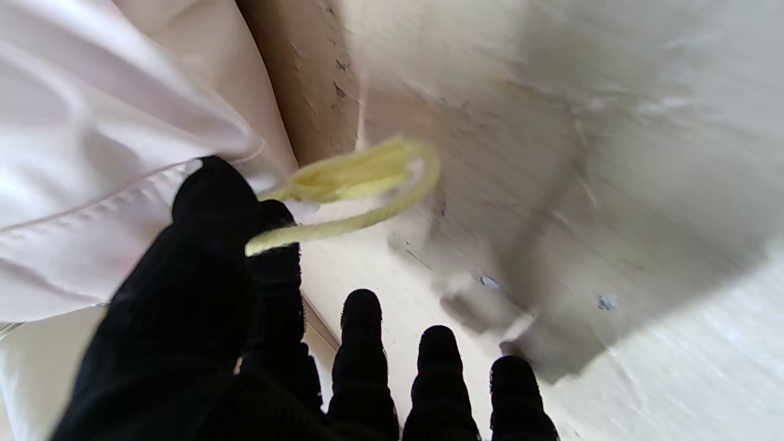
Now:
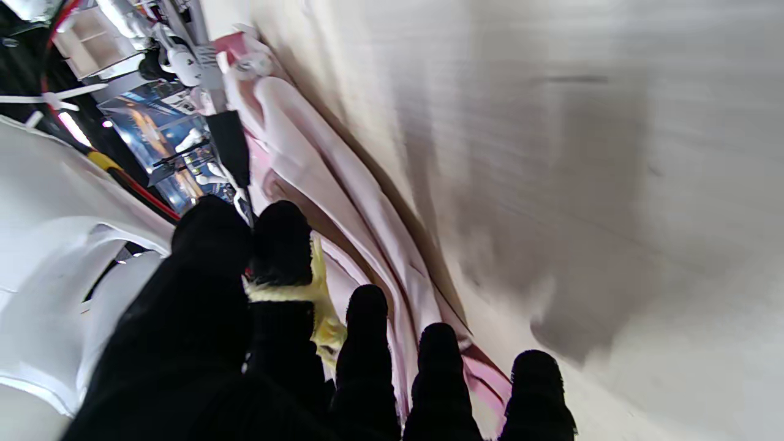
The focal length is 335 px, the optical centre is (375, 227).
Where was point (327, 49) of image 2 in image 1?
out of view
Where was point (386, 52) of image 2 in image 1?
out of view
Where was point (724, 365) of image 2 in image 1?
out of view
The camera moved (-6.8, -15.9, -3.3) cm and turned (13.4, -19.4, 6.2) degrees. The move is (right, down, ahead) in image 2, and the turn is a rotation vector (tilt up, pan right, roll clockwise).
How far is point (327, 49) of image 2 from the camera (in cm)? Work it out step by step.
In image 1: out of view, so can't triangulate
Depth by eye ≈ 20.7 cm
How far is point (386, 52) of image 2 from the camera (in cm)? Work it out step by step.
In image 1: out of view, so can't triangulate
Depth by eye ≈ 15.2 cm
